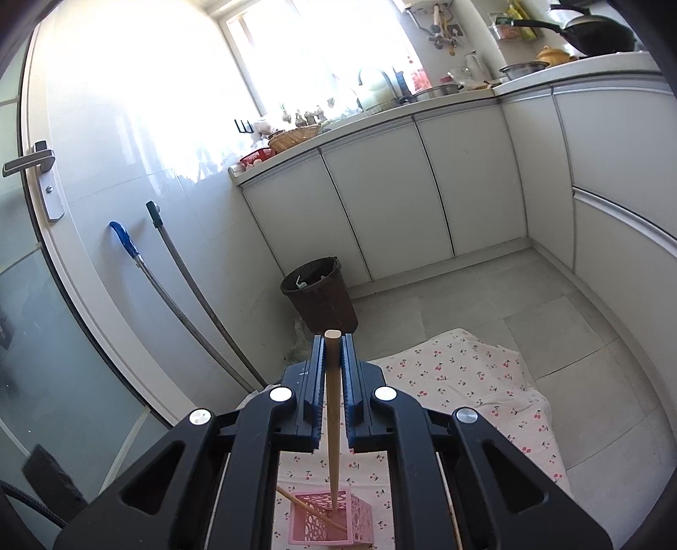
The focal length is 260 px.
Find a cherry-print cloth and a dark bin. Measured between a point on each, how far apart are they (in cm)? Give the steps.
Cherry-print cloth: pixel (452, 371), depth ≈ 41.9 cm
Dark bin: pixel (323, 304), depth ≈ 97.9 cm
Offset in the image plane ≈ 26.7 cm
Depth offset = 97.9 - 41.9 = 56.0 cm
Straight-line distance = sqrt(offset in the image plane^2 + depth offset^2) = sqrt(26.7^2 + 56.0^2) = 62.0 cm
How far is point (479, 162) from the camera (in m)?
0.870
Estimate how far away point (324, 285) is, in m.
0.943
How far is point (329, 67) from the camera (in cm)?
125.6
